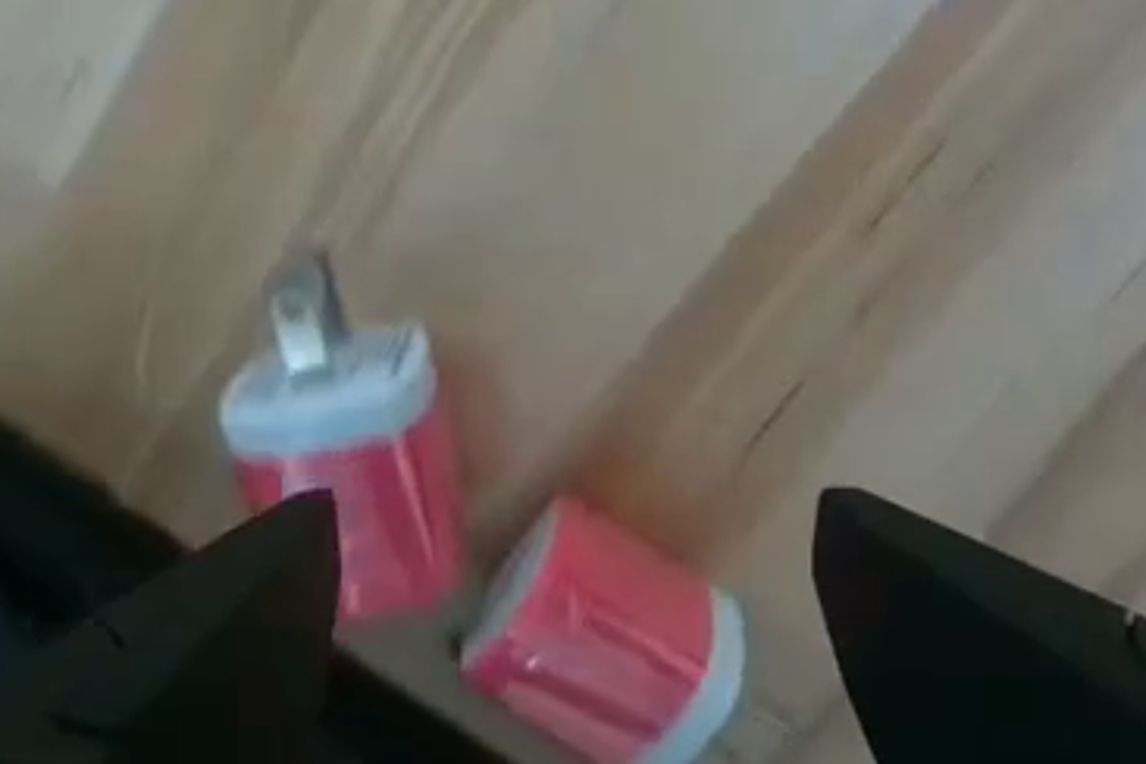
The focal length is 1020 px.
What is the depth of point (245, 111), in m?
0.147
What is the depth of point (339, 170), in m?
0.148
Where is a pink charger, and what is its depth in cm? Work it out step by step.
Location: (602, 649)
Endpoints: (499, 574), (724, 722)
Span in the image = √((724 - 499)² + (722 - 574)²) = 269 px
Real span ≈ 4.1 cm
Depth = focal length × real span / span in the image = 1020 × 4.1 / 269 = 15.5 cm
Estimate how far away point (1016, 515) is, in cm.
15.6
